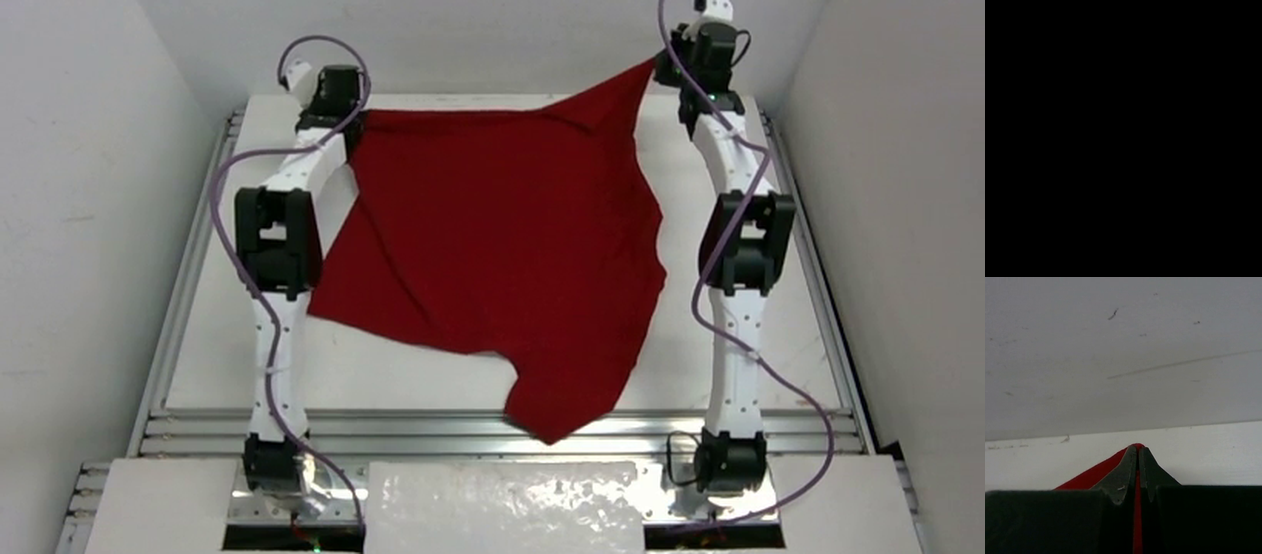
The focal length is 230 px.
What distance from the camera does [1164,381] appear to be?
0.792 feet

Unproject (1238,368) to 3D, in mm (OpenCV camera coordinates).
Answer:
(112, -46, 213)

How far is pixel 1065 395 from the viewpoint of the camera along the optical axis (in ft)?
0.936

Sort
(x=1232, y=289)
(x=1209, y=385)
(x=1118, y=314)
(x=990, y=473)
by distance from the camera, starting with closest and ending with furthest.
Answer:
(x=1232, y=289), (x=1118, y=314), (x=1209, y=385), (x=990, y=473)

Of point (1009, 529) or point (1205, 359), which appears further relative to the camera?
point (1205, 359)

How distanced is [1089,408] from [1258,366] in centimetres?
20.5

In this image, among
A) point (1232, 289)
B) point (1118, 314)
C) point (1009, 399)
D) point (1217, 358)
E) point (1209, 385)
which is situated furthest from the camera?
point (1009, 399)

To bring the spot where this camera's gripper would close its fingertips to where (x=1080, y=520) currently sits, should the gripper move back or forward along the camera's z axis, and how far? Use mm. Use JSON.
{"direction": "back", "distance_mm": 116}

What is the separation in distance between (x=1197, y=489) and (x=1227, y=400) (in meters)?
0.257

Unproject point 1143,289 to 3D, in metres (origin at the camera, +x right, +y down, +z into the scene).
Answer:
(0.014, -0.086, 0.155)

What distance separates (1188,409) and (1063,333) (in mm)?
174

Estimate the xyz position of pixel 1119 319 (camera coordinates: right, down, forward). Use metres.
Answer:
(-0.003, -0.075, 0.179)

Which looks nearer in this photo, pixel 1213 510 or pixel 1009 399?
pixel 1213 510

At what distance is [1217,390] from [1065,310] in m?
0.174

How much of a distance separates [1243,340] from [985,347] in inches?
9.22

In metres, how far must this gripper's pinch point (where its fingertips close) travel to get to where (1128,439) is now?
0.209

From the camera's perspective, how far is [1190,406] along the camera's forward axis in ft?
0.927

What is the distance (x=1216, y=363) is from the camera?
0.692ft

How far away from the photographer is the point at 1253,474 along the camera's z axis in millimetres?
276

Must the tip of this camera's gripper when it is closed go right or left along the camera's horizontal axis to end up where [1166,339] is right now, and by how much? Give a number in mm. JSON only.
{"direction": "right", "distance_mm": 28}

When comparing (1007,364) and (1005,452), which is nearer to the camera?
(1007,364)

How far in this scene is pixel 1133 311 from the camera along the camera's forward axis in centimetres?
17.1

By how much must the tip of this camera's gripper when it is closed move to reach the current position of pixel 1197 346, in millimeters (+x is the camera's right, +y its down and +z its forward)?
(56, -85, 46)

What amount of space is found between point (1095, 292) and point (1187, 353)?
9.3 centimetres

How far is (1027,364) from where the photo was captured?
0.239 meters

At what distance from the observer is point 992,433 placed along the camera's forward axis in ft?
1.354

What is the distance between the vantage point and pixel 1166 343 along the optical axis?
195 mm
